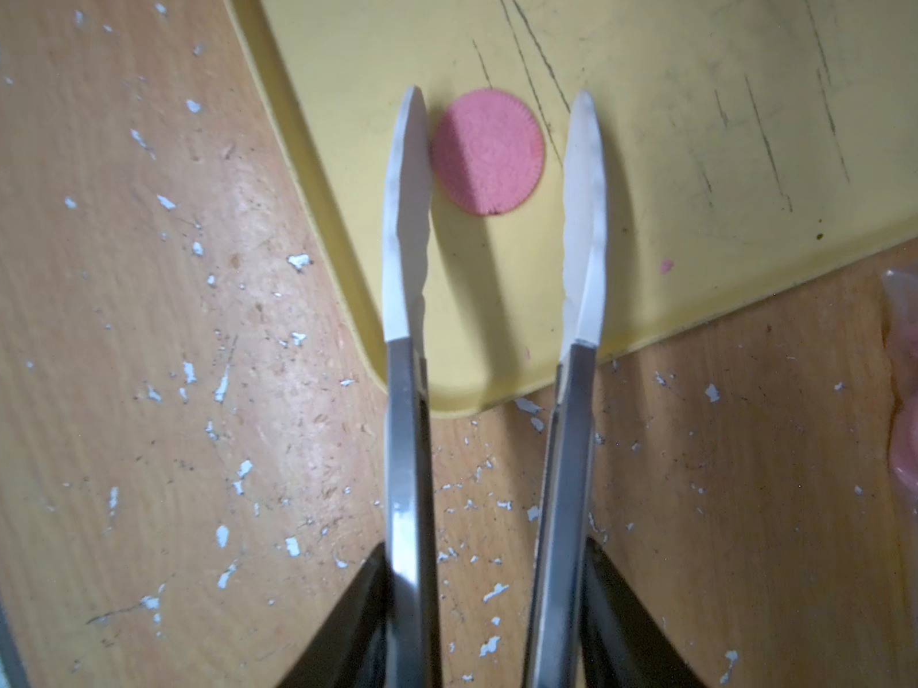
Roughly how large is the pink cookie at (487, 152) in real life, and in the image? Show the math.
Actual span ≈ 4.3 cm
Edges: (441, 182), (536, 121)
Span in pixels = sqrt((536 - 441)^2 + (182 - 121)^2) = 113 px
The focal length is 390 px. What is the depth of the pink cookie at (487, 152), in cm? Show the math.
Depth = focal length * actual span / span in pixels = 390 * 4.3 / 113 = 14.8 cm
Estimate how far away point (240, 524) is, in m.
0.162
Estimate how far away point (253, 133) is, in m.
0.148
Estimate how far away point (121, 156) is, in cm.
14.6
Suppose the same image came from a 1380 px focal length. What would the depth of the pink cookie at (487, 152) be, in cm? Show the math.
Depth = focal length * actual span / span in pixels = 1380 * 4.3 / 113 = 52.5 cm
